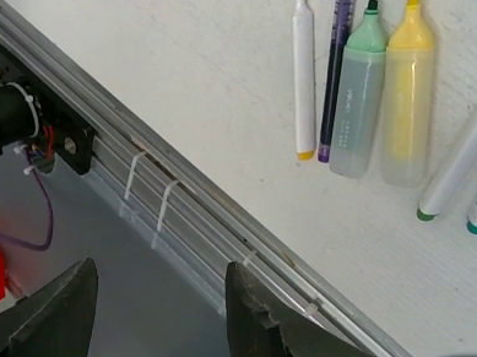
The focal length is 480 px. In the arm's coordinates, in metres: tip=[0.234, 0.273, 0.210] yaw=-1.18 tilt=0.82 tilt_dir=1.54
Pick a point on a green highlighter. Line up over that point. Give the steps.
Green highlighter: pixel (358, 92)
Where the gripper would land: (404, 117)
Gap right in the picture ≈ -0.028 m
Gap up in the picture ≈ 0.006 m
Picture right, in the arm's axes = (cos(yaw), sin(yaw)) = (cos(-1.18), sin(-1.18)) = (0.381, -0.925)
Picture up, in the arm's axes = (-sin(yaw), cos(yaw)) = (0.925, 0.381)
Move = gap right * picture right + gap up * picture up = -0.028 * (0.381, -0.925) + 0.006 * (0.925, 0.381) = (-0.005, 0.028) m
Goal = tip + move = (0.234, 0.273) + (-0.005, 0.028) = (0.229, 0.301) m
Length of the move = sqrt((-0.005)^2 + 0.028^2) = 0.028 m
Lined up already (within 0.02 m)? 0.028 >= 0.02, so no
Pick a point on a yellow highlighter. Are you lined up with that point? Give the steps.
Yellow highlighter: pixel (413, 44)
Where the gripper would land: (404, 117)
Gap right in the picture ≈ -0.004 m
Gap up in the picture ≈ 0.036 m
Picture right, in the arm's axes = (cos(yaw), sin(yaw)) = (cos(-1.18), sin(-1.18)) = (0.381, -0.925)
Picture up, in the arm's axes = (-sin(yaw), cos(yaw)) = (0.925, 0.381)
Move = gap right * picture right + gap up * picture up = -0.004 * (0.381, -0.925) + 0.036 * (0.925, 0.381) = (0.032, 0.017) m
Goal = tip + move = (0.234, 0.273) + (0.032, 0.017) = (0.266, 0.290) m
Length of the move = sqrt(0.032^2 + 0.017^2) = 0.036 m
Lined up (within 0.02 m)? 0.036 >= 0.02, so no
